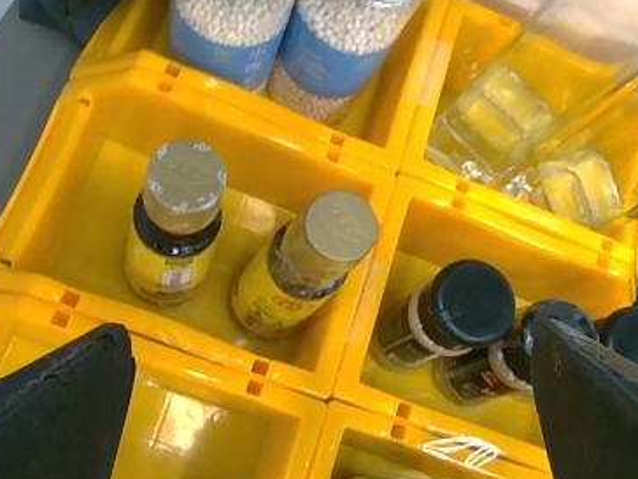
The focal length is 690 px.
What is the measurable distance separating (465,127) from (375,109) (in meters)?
0.055

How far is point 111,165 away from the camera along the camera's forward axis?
39.1 centimetres

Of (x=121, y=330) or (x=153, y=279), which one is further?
(x=153, y=279)

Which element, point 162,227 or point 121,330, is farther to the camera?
point 162,227

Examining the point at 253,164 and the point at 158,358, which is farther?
the point at 253,164

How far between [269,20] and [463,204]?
134mm

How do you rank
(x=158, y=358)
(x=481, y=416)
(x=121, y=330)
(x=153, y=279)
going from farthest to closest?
(x=481, y=416)
(x=153, y=279)
(x=158, y=358)
(x=121, y=330)

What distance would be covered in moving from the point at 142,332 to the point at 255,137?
11.0cm

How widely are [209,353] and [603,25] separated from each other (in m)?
0.219

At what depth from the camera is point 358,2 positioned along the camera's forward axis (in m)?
0.312

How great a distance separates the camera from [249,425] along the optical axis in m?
0.368

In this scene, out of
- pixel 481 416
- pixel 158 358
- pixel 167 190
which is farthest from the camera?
pixel 481 416

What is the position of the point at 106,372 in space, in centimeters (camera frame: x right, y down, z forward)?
(-4.1, 2.6, 13.3)

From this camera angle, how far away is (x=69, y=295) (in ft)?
0.970

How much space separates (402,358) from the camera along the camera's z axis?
373mm

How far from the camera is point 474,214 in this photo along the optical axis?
0.355 m

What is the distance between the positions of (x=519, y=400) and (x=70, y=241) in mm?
276

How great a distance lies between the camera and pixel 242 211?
40.3 cm

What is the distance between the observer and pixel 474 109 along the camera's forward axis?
401 mm

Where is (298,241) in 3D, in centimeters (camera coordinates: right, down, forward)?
(-0.8, 0.1, 25.8)

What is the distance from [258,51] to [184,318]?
0.483ft

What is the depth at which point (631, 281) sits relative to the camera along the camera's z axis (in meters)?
0.381

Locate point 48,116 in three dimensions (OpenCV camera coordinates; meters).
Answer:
(-0.156, -0.070, 0.394)
